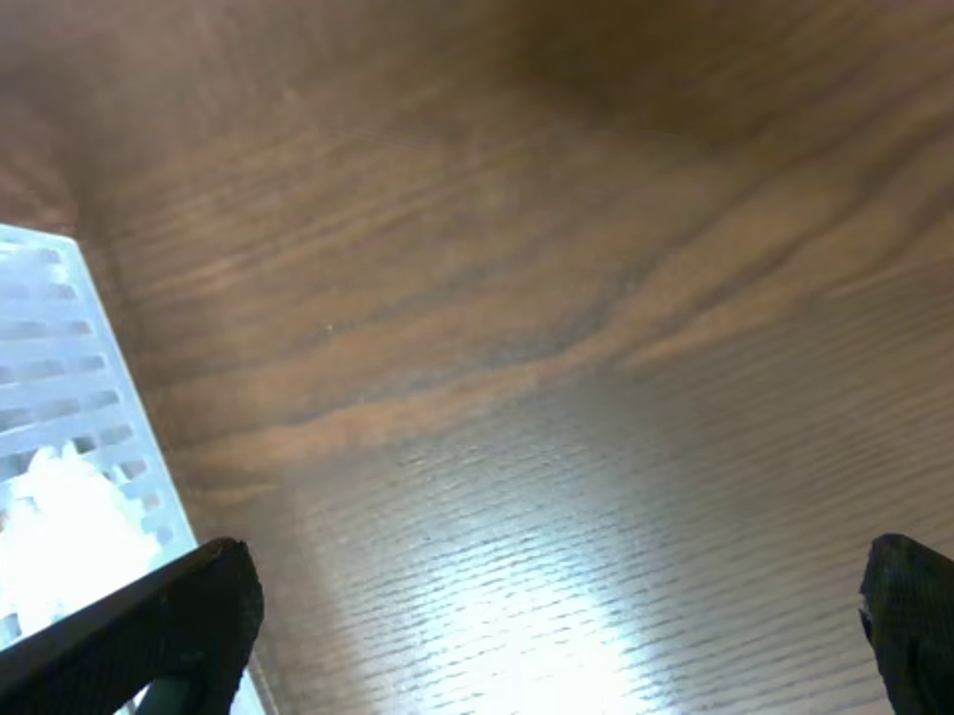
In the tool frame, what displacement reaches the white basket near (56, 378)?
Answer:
16.8 cm left; 2.6 cm down; 12.2 cm forward
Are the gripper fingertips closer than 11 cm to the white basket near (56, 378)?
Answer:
No
